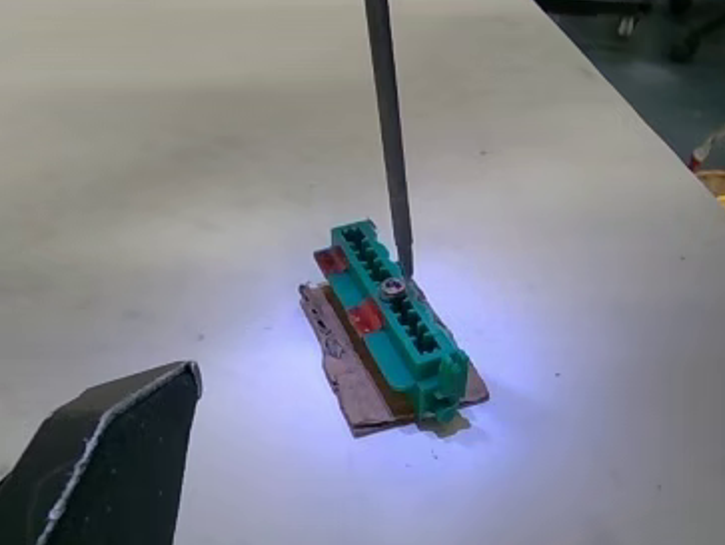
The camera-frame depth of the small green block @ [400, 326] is fifteen centimetres.
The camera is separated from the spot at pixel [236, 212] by twenty centimetres.
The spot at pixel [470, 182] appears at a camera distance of twenty-one centimetres.
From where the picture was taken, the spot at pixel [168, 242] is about twenty centimetres away.
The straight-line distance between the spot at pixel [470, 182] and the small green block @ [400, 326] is eight centimetres.
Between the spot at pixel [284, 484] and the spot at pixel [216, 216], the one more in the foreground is the spot at pixel [284, 484].
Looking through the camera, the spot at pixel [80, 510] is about seven centimetres away.
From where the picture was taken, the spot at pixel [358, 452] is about fifteen centimetres away.
